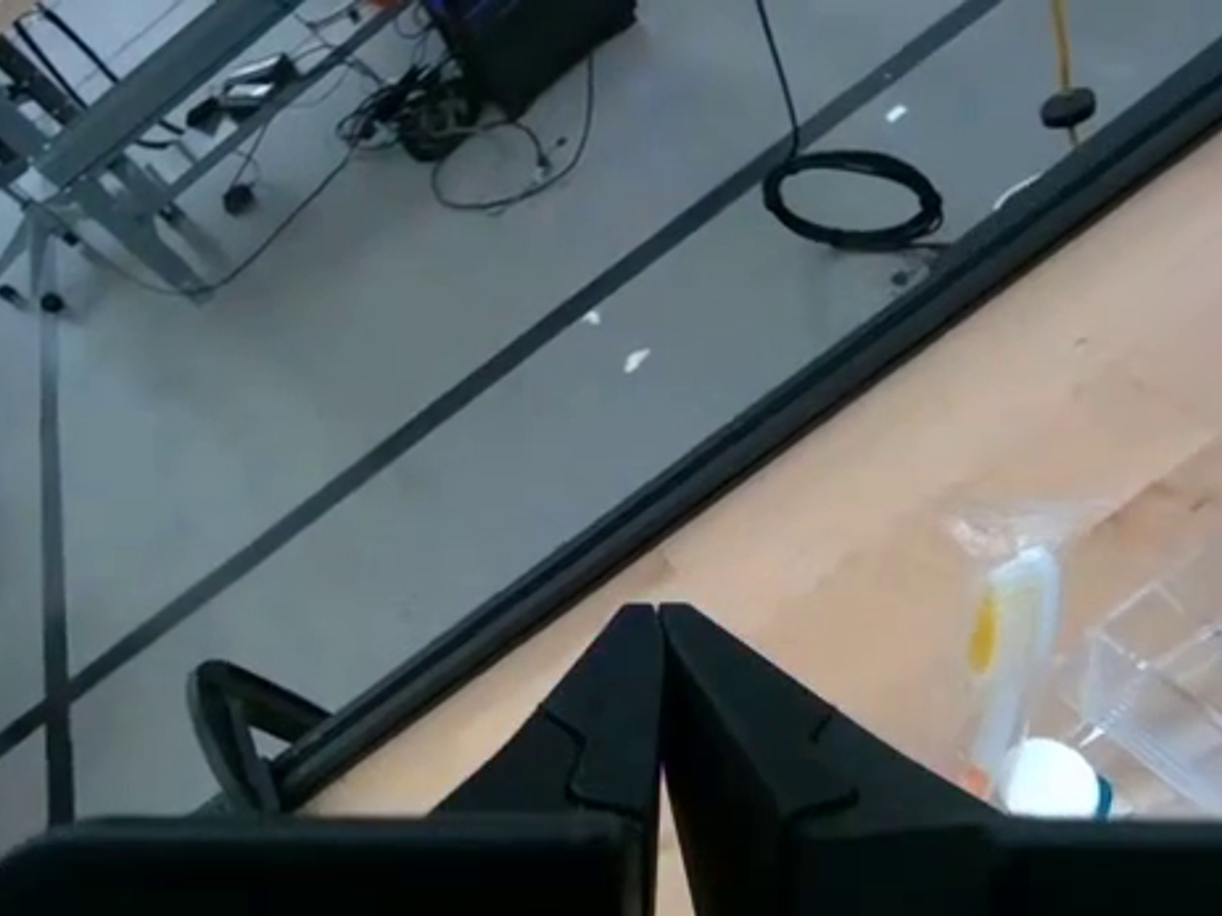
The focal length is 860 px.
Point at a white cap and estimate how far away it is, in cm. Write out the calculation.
Position in the image: (1049, 787)
Endpoints: (1004, 777), (1096, 777)
Apparent span = 1096 − 1004 = 92 px
Physical span ≈ 2.1 cm
Depth = focal length × physical span ÷ apparent span = 860 × 2.1 ÷ 92 = 19.6 cm
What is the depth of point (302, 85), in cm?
235.9
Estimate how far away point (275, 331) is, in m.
2.22
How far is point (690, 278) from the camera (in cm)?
166.4
